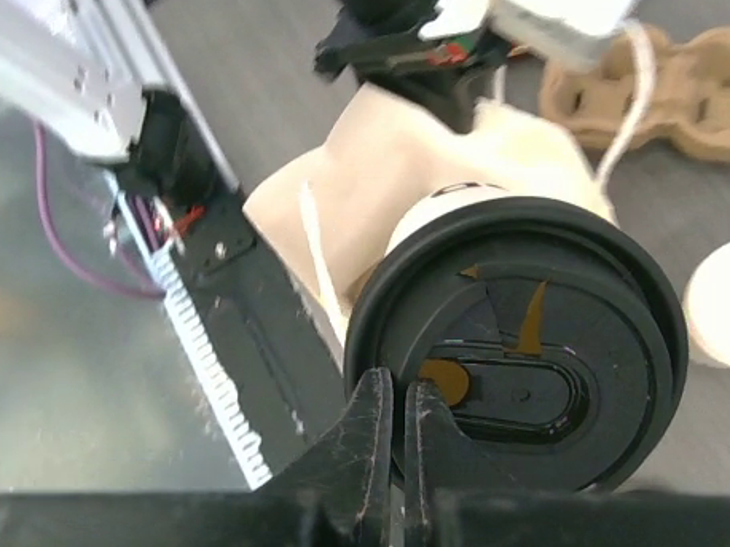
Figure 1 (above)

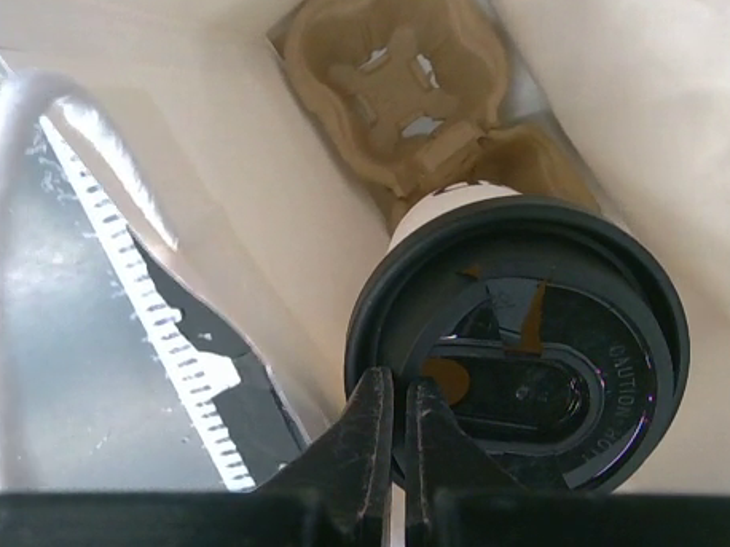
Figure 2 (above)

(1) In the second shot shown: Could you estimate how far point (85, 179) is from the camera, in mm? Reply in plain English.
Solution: The range from the camera to point (85, 179) is 428 mm.
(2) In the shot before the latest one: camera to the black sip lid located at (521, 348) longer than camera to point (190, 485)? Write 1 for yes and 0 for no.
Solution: 0
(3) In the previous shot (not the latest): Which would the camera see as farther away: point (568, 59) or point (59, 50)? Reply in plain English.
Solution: Of point (568, 59) and point (59, 50), the one sitting further away is point (59, 50).
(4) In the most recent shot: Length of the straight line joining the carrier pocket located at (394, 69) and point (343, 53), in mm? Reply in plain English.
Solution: The segment joining the carrier pocket located at (394, 69) and point (343, 53) has a length of 34 mm.
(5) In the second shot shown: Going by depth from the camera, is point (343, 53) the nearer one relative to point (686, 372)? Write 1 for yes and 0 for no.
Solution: 0
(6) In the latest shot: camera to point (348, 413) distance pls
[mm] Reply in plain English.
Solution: The depth at point (348, 413) is 107 mm.
